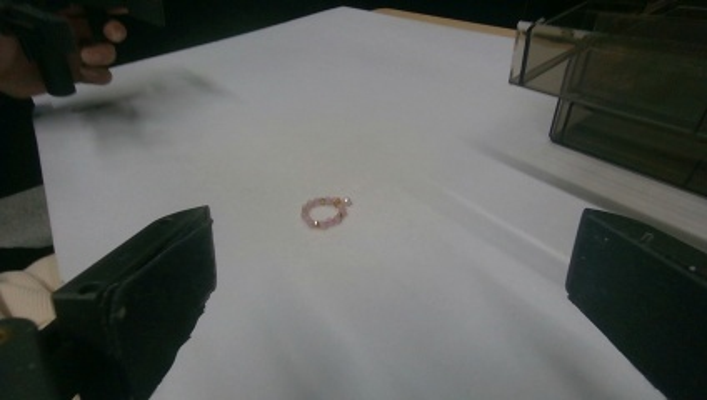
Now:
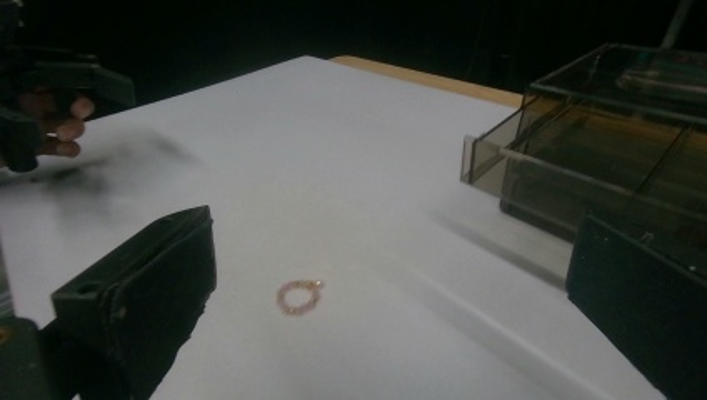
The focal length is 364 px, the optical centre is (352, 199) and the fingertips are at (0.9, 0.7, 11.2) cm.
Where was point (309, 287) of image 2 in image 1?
[335, 204]
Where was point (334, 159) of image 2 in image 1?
[369, 94]
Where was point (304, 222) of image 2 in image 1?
[334, 147]
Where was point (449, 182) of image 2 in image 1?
[493, 114]
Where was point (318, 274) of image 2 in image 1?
[345, 192]
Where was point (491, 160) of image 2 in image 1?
[546, 64]
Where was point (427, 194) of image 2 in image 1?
[468, 125]
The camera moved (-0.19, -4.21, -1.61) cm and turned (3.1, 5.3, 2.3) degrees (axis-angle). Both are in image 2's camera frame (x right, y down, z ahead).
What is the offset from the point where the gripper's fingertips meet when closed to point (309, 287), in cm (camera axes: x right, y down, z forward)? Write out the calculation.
Match in image 1: (335, 204)
Lens distortion: small
Without the rotation = (335, 204) rotated by (-3.1, -5.3, -2.3) degrees = (302, 225)
Shift in y = 225 − 287 = -62 px
Pixels from centre = 225 − 199 = 26 px
Depth = (focal length × move down − pixels from centre × move ahead) / shift = (364 × (-4.21) − 26 × (-1.61)) / (-62) = (-1532.44 − (-41.86)) / (-62) = -1490.58 / (-62) = 24.0 cm
Right of the camera = (x − centre x) × depth / focal length = (309 − 352) × 24.0 / 364 = -2.8 cm
Down from the camera = (y − centre y) × depth / focal length = (287 − 199) × 24.0 / 364 = 5.8 cm
Offset = (right, down, depth) − fingertips = (-2.8, 5.8, 24.0) − (0.9, 0.7, 11.2) = (-3.7, 5.1, 12.8) cm
If I closed now, would that point be between the fingertips? no
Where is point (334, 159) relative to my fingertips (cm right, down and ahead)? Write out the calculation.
Match in image 1: (369, 94)
Lens distortion: small
Without the rotation = (369, 94) rotated by (-3.1, -5.3, -2.3) degrees = (332, 115)
Shift in y = 115 − 159 = -44 px
Pixels from centre = 115 − 199 = -84 px
Depth = (focal length × move down − pixels from centre × move ahead) / shift = (364 × (-4.21) − (-84) × (-1.61)) / (-44) = (-1532.44 − 135.24) / (-44) = -1667.68 / (-44) = 37.9 cm
Right of the camera = (x − centre x) × depth / focal length = (334 − 352) × 37.9 / 364 = -1.9 cm
Down from the camera = (y − centre y) × depth / focal length = (159 − 199) × 37.9 / 364 = -4.2 cm
Offset = (right, down, depth) − fingertips = (-1.9, -4.2, 37.9) − (0.9, 0.7, 11.2) = (-2.8, -4.9, 26.7) cm
If I closed now, would that point be between the fingertips? no
